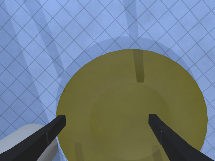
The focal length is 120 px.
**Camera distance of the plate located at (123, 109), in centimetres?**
approximately 18.7 centimetres

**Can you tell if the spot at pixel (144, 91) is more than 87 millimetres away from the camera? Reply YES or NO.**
YES

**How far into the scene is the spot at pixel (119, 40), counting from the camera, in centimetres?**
approximately 17.8 centimetres

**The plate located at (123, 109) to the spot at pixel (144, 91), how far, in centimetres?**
approximately 4.4 centimetres

